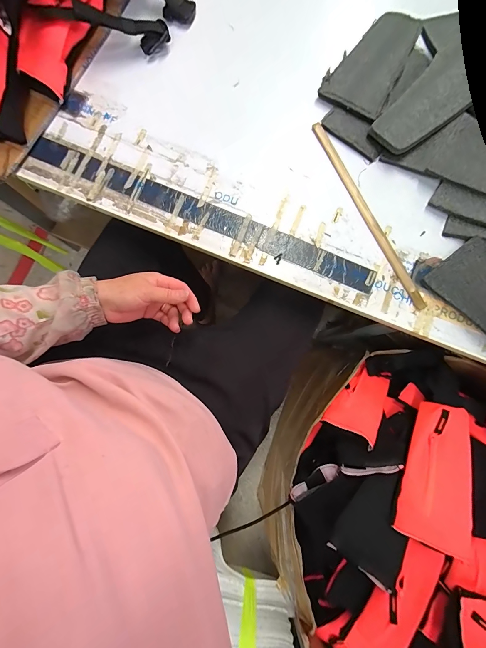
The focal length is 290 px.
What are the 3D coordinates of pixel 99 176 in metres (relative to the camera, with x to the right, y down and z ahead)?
(-0.231, -0.238, 0.462)

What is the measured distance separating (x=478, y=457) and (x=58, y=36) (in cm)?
103.5

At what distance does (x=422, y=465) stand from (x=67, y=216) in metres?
1.26

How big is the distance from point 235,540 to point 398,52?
1.51 m

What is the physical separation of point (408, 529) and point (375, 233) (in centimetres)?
48.4

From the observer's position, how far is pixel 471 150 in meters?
0.43

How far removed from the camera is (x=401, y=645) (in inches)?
19.66

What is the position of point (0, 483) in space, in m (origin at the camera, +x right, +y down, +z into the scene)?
(-0.142, 0.093, 0.168)

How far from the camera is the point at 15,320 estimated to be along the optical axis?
335 millimetres

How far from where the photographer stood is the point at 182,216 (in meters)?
0.45

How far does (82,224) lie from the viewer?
3.528 ft

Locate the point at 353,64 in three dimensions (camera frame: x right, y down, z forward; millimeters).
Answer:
(186, -439, 482)

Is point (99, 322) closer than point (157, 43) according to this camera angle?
Yes

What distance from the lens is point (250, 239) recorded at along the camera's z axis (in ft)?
1.47

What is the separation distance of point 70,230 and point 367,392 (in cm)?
114.4

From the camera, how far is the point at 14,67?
0.43 m

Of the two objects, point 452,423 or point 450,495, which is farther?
point 452,423

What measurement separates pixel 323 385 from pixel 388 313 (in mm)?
303

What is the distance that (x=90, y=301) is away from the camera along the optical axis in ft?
1.18

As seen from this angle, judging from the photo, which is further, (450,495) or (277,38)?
(277,38)

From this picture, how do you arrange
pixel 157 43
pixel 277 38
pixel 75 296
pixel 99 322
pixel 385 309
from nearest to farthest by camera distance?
pixel 75 296
pixel 99 322
pixel 385 309
pixel 157 43
pixel 277 38

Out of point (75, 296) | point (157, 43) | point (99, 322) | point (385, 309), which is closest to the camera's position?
point (75, 296)

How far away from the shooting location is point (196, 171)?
18.37 inches
